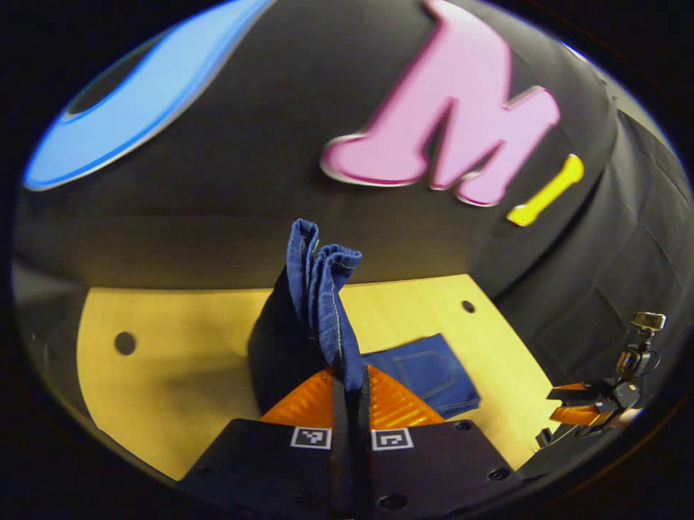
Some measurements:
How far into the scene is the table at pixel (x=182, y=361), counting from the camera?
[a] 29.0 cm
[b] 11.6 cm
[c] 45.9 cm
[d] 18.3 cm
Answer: a
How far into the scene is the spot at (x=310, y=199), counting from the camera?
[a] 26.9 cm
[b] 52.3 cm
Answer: a
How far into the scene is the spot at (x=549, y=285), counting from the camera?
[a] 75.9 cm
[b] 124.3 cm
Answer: a
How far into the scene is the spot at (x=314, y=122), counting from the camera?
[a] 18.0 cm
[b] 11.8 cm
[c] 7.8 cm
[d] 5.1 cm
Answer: a
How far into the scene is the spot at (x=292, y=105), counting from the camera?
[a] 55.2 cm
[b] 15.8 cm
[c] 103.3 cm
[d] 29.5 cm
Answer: b
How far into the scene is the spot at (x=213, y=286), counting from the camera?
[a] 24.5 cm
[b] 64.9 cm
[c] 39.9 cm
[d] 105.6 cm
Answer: c
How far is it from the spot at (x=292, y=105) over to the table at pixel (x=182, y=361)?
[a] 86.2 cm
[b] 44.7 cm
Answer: b
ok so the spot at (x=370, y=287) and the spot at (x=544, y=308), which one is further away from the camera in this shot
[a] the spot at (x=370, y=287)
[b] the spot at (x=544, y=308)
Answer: b
